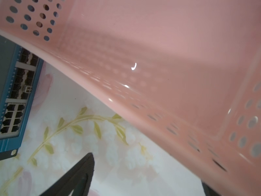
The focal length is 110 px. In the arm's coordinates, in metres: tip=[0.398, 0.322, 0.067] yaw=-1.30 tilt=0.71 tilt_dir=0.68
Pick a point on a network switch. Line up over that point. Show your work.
Network switch: at (14, 95)
Going straight down, the gripper lands at: (158, 144)
Offset right in the image ≈ -0.279 m
Offset up in the image ≈ 0.071 m
Image right, in the arm's axes = (cos(yaw), sin(yaw)) = (cos(-1.30), sin(-1.30)) = (0.267, -0.964)
Image up, in the arm's axes = (-sin(yaw), cos(yaw)) = (0.964, 0.267)
Move = offset right × image right + offset up × image up = -0.279 × (0.267, -0.964) + 0.071 × (0.964, 0.267) = (-0.006, 0.288) m
Goal = tip + move = (0.398, 0.322) + (-0.006, 0.288) = (0.392, 0.610) m
Length of the move = √((-0.006)² + 0.288²) = 0.288 m
Lined up already (within 0.02 m)? 0.288 ≥ 0.02, so no
